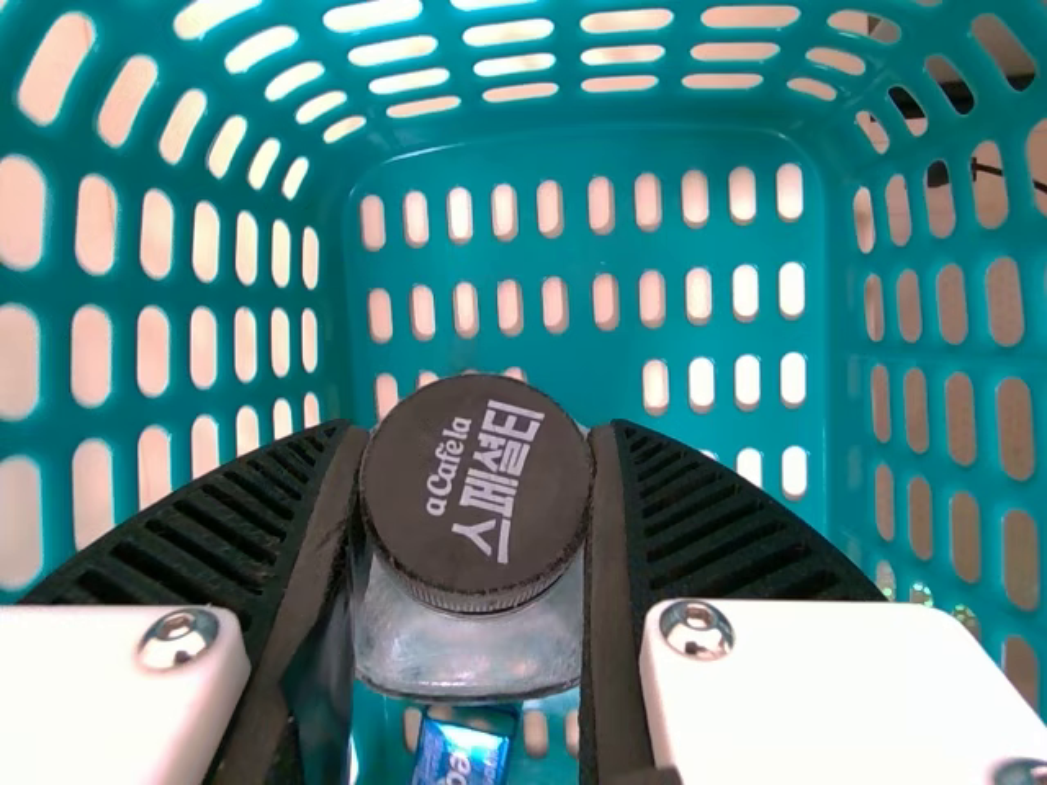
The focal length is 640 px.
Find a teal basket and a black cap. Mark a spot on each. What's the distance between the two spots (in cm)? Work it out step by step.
Teal basket: at (710, 219), depth ≈ 24.8 cm
Black cap: at (478, 466), depth ≈ 10.6 cm
Offset in the image plane ≈ 11.1 cm
Depth offset = 24.8 - 10.6 = 14.2 cm
Total distance = √(offset in the image plane² + depth offset²) = √(11.1² + 14.2²) = 18.0 cm
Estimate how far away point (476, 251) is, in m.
0.256
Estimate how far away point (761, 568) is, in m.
0.084
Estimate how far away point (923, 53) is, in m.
0.171
